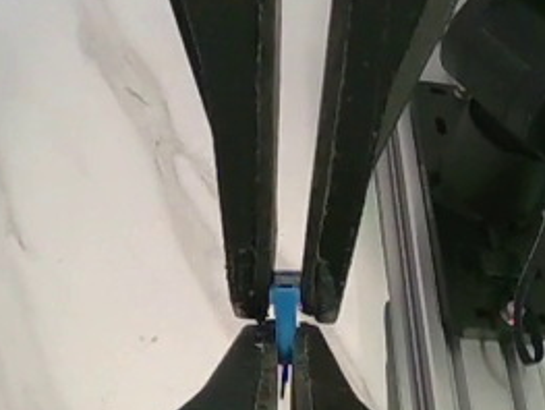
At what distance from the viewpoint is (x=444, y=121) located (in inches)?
20.53

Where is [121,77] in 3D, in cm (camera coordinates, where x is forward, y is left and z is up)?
(51.3, 9.4, 7.9)

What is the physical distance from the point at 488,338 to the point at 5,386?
0.24 m

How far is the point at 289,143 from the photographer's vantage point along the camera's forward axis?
501 mm

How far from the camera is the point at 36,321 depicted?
0.38m

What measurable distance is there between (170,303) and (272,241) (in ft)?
0.92

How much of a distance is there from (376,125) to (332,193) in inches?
0.49

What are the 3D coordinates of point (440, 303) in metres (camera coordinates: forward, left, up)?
(0.432, -0.090, -0.053)

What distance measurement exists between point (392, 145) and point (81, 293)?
227 millimetres

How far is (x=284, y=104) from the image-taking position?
1.720 ft

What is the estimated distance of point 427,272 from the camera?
0.45m

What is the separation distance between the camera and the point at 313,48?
569 mm

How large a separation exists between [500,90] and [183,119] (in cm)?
19.6

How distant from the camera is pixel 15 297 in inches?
15.44

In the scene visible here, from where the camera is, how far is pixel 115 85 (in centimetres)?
50.7

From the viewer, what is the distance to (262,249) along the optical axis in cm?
13.0

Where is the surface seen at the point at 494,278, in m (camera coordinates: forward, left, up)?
(0.442, -0.122, -0.040)
